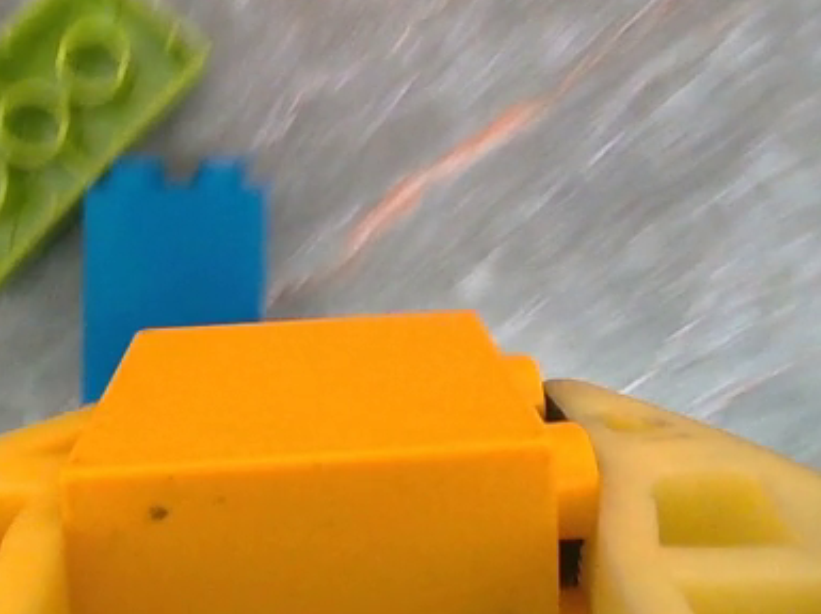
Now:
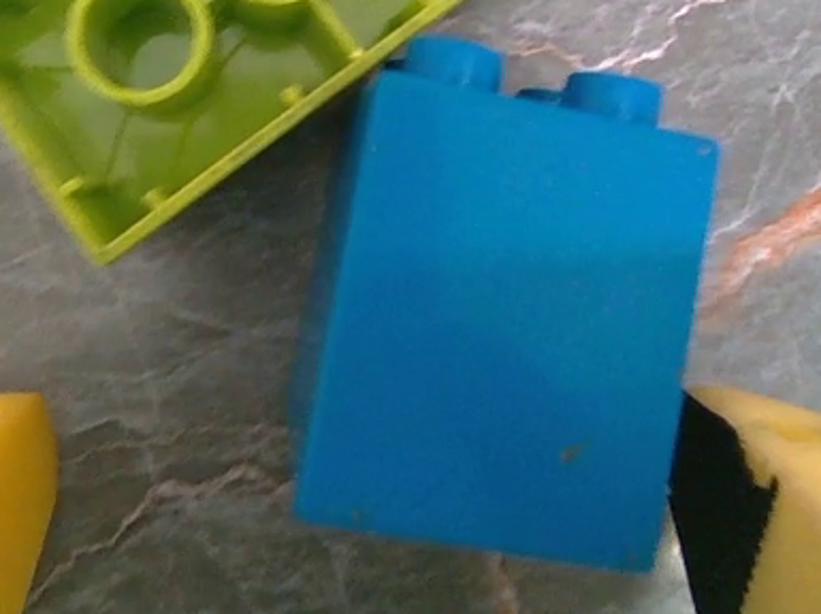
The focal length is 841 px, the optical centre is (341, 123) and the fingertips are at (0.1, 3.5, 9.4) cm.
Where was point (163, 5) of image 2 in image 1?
out of view
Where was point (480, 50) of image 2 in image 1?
[141, 167]
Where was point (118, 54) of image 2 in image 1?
out of view
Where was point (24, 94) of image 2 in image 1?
out of view
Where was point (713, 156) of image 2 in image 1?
[261, 196]
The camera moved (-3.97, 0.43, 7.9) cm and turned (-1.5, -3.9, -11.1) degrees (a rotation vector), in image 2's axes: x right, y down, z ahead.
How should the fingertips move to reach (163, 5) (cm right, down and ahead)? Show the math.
Same point in image 1: out of view, so can't triangulate
Depth by eye ≈ 9.1 cm
Right of the camera = (x - centre x) × depth / focal length = (163 - 341) × 9.1 / 841 = -1.9 cm
Down from the camera = (y - centre y) × depth / focal length = (5 - 123) × 9.1 / 841 = -1.3 cm
Offset = (right, down, depth) - fingertips = (-1.9, -1.3, 9.1) - (0.1, 3.5, 9.4) = (-2.0, -4.8, -0.3) cm
Between the fingers? no
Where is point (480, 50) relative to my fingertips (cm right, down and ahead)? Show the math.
Same point in image 1: (141, 167)
Lens distortion: small
With the camera's turn undone = (141, 167) rotated by (1.5, 3.9, 11.1) degrees = (198, 111)
Parallax in x = 198 - 480 = -282 px
Pixels from centre = 198 - 341 = -143 px
Depth = (focal length × move right - pixels from centre × move ahead) / parallax = (841 × (-3.97) - (-143) × 7.9) / (-282) = (-3338.77 - (-1129.7)) / (-282) = -2209.07 / (-282) = 7.8 cm
Right of the camera = (x - centre x) × depth / focal length = (480 - 341) × 7.8 / 841 = 1.3 cm
Down from the camera = (y - centre y) × depth / focal length = (50 - 123) × 7.8 / 841 = -0.7 cm
Offset = (right, down, depth) - fingertips = (1.3, -0.7, 7.8) - (0.1, 3.5, 9.4) = (1.2, -4.2, -1.6) cm
Between the fingers? no
